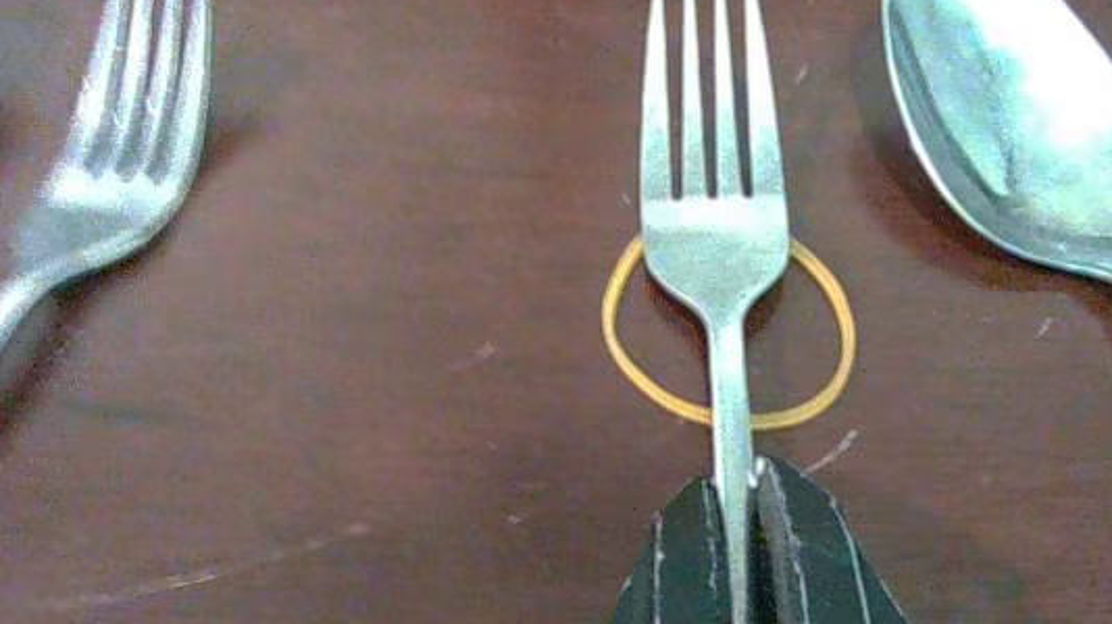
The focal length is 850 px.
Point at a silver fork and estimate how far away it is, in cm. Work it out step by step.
Location: (121, 173)
Edges: (64, 152), (182, 197)
Span in pixels = √((182 - 64)² + (197 - 152)²) = 126 px
Actual span ≈ 2.0 cm
Depth = focal length × actual span / span in pixels = 850 × 2.0 / 126 = 13.5 cm
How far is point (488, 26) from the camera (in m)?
0.146
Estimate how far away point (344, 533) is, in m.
0.111
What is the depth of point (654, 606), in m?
0.075
